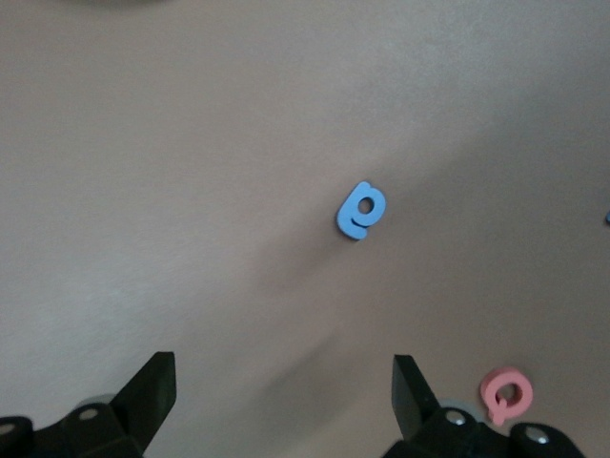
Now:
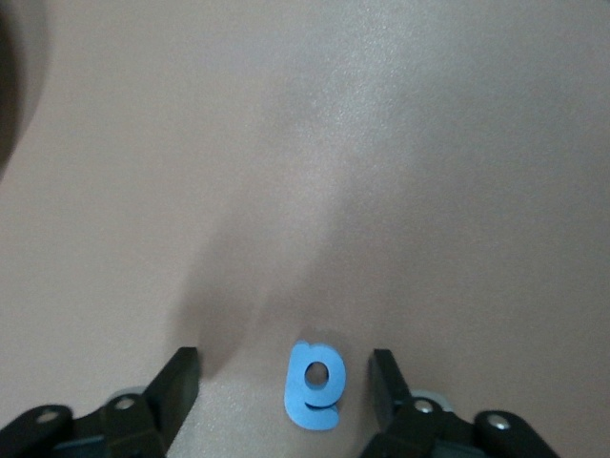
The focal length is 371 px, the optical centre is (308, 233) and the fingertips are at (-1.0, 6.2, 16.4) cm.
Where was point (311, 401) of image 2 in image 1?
[356, 217]
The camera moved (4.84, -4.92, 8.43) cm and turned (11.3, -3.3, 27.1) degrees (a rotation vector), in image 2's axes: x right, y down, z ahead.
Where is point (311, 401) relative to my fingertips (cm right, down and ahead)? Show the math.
Match in image 1: (356, 217)
Lens distortion: small
Without the rotation = (356, 217) rotated by (-11.3, 3.3, -27.1) degrees = (382, 262)
Shift in y = 262 − 401 = -139 px
Pixels from centre = 262 − 233 = 29 px
Depth = (focal length × move down − pixels from centre × move ahead) / shift = (371 × (-4.92) − 29 × 8.43) / (-139) = (-1825.32 − 244.47) / (-139) = -2069.79 / (-139) = 14.9 cm
Right of the camera = (x − centre x) × depth / focal length = (311 − 308) × 14.9 / 371 = 0.1 cm
Down from the camera = (y − centre y) × depth / focal length = (401 − 233) × 14.9 / 371 = 6.7 cm
Offset = (right, down, depth) − fingertips = (0.1, 6.7, 14.9) − (-1.0, 6.2, 16.4) = (1.1, 0.5, -1.5) cm
Would closing now pinch that exact spot? yes
